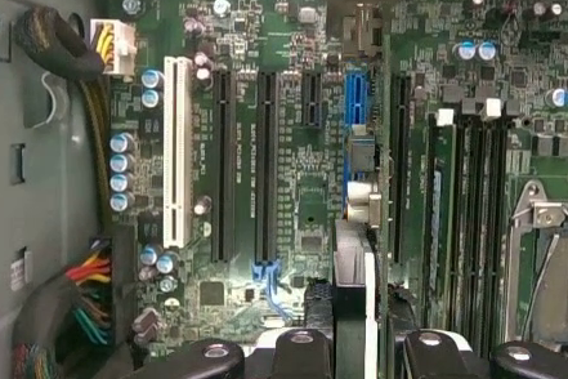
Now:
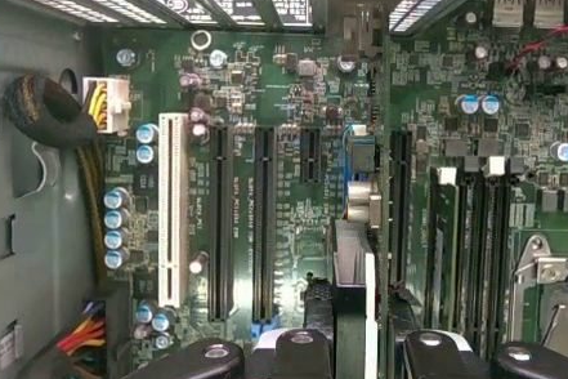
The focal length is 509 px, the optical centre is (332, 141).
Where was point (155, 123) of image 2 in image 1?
[160, 69]
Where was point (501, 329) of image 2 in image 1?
[498, 273]
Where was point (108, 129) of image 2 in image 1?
[115, 70]
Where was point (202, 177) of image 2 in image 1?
[206, 123]
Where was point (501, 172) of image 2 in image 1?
[497, 114]
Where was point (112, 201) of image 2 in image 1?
[118, 145]
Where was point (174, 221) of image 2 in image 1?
[179, 161]
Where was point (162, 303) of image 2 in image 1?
[167, 244]
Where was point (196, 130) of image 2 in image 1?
[200, 74]
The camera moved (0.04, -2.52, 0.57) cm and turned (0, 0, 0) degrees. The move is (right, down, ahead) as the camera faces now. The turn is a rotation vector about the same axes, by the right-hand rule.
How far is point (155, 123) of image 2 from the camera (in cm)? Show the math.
Match in image 1: (160, 69)
Lens distortion: small
Without the rotation = (160, 69) rotated by (0, 0, 0) degrees = (160, 69)
Disparity in y = 69 - 123 = -54 px
Pixels from centre = 69 - 141 = -72 px
Depth = (focal length * move down - pixels from centre * move ahead) / disparity = (509 * (-2.52) - (-72) * 0.57) / (-54) = (-1282.68 - (-41.04)) / (-54) = -1241.64 / (-54) = 23.0 cm
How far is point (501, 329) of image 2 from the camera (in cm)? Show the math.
Match in image 1: (498, 273)
Lens distortion: small
Without the rotation = (498, 273) rotated by (0, 0, 0) degrees = (498, 273)
Disparity in y = 273 - 329 = -56 px
Pixels from centre = 273 - 141 = 132 px
Depth = (focal length * move down - pixels from centre * move ahead) / disparity = (509 * (-2.52) - 132 * 0.57) / (-56) = (-1282.68 - 75.24) / (-56) = -1357.92 / (-56) = 24.2 cm
